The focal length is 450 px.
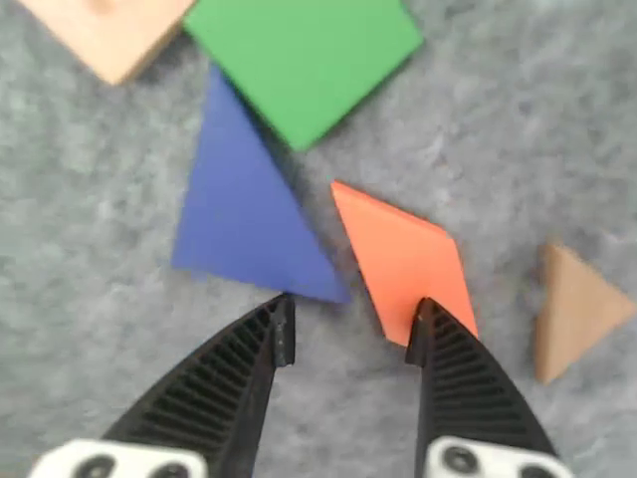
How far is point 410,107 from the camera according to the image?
110mm

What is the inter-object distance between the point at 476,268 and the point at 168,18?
0.336 feet

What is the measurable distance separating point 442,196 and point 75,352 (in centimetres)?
11.5

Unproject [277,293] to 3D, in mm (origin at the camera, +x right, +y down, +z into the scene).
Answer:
(-10, 17, 131)

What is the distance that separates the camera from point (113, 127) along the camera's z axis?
108mm

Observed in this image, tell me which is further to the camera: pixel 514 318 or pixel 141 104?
pixel 514 318

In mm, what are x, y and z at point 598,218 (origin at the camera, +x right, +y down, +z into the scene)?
(80, -4, 127)

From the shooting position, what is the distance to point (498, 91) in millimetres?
110

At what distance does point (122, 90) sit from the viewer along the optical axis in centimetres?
10.5

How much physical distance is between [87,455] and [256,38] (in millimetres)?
82

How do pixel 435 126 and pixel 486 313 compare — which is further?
pixel 486 313

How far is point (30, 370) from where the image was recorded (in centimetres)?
13.6

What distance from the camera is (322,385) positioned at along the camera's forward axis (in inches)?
5.78

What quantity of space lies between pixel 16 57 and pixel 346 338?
0.11m

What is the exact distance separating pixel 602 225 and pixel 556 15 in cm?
5.9

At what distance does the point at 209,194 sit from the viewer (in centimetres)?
10.8

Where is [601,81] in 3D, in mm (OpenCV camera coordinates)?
(71, -37, 111)

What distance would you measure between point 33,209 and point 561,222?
5.56 inches

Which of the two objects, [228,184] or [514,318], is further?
[514,318]

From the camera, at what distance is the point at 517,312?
14.0cm

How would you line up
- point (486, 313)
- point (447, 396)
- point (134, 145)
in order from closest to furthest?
point (447, 396)
point (134, 145)
point (486, 313)

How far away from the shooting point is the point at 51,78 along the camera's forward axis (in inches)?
4.05

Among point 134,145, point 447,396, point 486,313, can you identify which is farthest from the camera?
point 486,313
